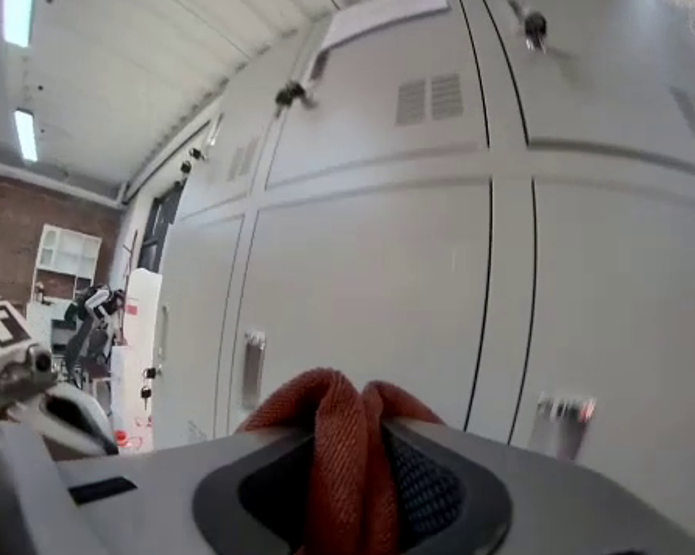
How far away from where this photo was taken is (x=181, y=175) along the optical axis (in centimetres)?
239.9

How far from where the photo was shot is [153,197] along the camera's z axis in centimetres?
292.1

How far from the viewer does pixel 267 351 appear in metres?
0.24

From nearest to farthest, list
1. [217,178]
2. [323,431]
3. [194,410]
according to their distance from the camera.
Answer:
[323,431] < [194,410] < [217,178]

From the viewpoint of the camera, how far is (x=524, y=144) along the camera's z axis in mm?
149

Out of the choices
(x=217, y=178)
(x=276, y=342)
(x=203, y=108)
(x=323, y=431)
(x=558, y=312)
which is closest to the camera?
(x=323, y=431)

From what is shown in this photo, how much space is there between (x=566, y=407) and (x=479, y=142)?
0.21 m

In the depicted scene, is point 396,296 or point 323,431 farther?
point 396,296

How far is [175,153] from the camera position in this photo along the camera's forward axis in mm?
2057

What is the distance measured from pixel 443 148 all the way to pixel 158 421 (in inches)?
26.27

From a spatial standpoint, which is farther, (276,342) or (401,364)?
(276,342)

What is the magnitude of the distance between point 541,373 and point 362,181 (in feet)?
0.70

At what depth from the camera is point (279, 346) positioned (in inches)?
9.07

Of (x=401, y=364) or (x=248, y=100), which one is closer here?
(x=401, y=364)

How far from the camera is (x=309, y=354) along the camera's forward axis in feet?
0.69

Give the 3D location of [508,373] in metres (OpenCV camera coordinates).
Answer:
(0.107, 0.062, 0.128)

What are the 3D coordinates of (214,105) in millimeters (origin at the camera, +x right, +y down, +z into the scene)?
(-1053, -1372, 1534)

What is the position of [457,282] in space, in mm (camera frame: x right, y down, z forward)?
(79, 3, 159)

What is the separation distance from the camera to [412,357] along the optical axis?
164 millimetres

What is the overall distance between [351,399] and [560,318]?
0.14 meters

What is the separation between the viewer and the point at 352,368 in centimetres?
18.5

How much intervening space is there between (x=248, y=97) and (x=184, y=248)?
0.33m

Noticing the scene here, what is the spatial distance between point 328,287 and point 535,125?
0.747 feet
